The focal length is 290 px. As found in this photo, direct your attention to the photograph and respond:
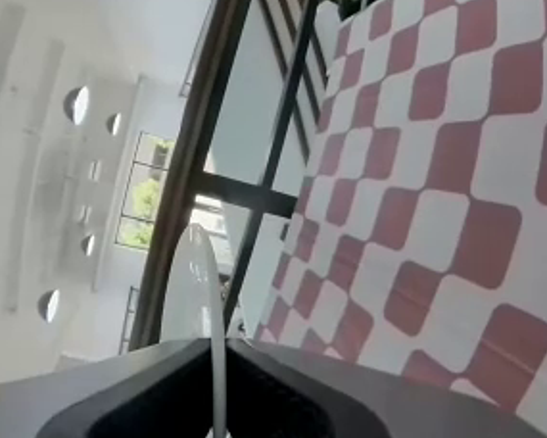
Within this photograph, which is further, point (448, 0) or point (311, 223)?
point (311, 223)

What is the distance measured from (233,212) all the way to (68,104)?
2.642 metres

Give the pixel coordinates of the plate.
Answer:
(214, 348)

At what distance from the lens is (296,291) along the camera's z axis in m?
0.580

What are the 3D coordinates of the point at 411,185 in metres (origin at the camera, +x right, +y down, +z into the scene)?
(0.187, -0.043, 0.380)

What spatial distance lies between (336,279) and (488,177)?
27.4cm

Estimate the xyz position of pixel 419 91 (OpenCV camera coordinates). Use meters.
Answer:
(0.216, -0.178, 0.383)

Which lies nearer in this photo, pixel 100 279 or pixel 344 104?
pixel 344 104

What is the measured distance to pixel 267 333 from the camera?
2.078 ft

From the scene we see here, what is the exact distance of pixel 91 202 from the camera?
5.197 m

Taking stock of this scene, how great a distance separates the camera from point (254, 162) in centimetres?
209.7

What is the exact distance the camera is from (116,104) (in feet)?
15.931

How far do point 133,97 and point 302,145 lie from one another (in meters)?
4.524

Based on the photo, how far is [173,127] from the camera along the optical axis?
5428mm

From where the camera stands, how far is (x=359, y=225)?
0.459 m

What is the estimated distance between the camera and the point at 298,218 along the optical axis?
2.079ft

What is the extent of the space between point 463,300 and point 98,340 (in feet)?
21.720
